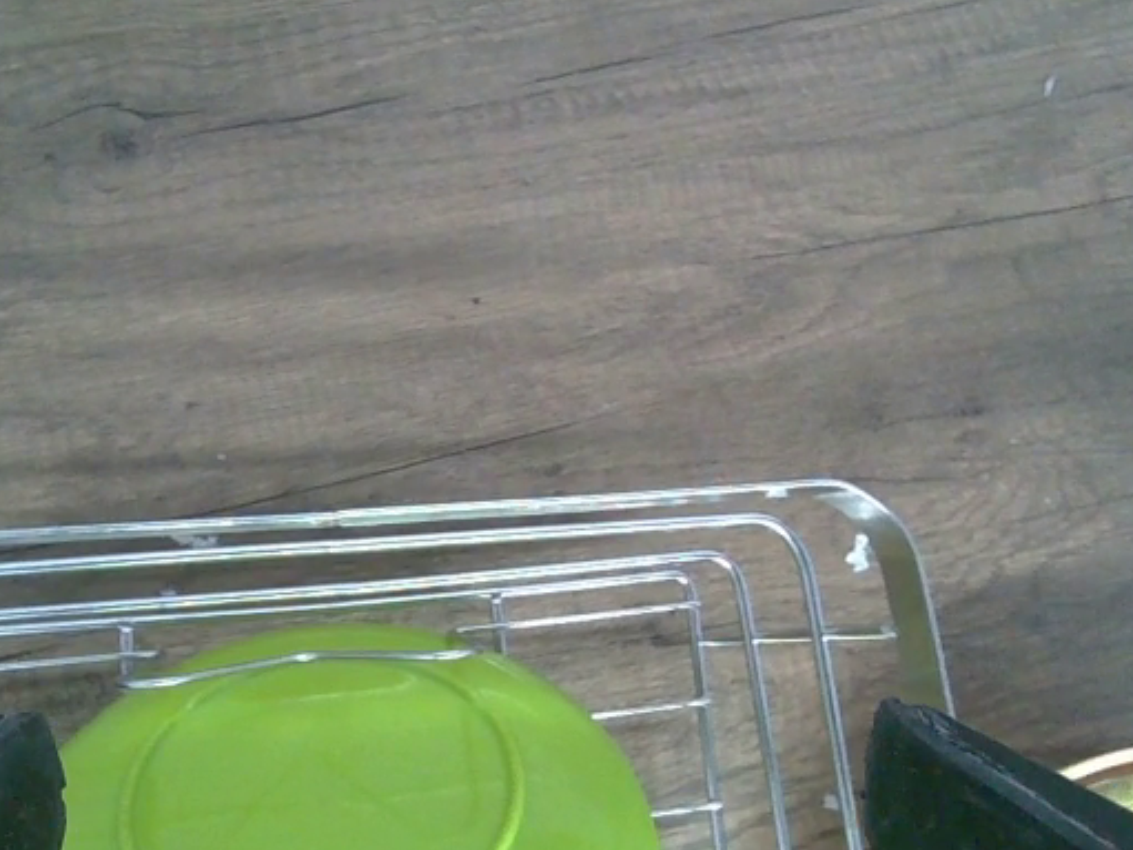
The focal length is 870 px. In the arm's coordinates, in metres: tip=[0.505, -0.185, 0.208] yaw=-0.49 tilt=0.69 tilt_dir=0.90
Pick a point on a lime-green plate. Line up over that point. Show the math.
Lime-green plate: at (349, 815)
Spot straight below the gripper: (394, 708)
Offset right in the image: about -0.011 m
Offset up in the image: about -0.022 m
Image right, in the arm's axes = (cos(yaw), sin(yaw)) = (cos(-0.49), sin(-0.49)) = (0.882, -0.471)
Image up, in the arm's axes = (-sin(yaw), cos(yaw)) = (0.471, 0.882)
Move = offset right * image right + offset up * image up = -0.011 * (0.882, -0.471) + (-0.022) * (0.471, 0.882) = (-0.020, -0.014) m
New position = tip + move = (0.505, -0.185) + (-0.020, -0.014) = (0.485, -0.199) m
Length of the move = sqrt((-0.020)^2 + (-0.014)^2) = 0.024 m
Lined up already (within 0.02 m)? 0.024 >= 0.02, so no
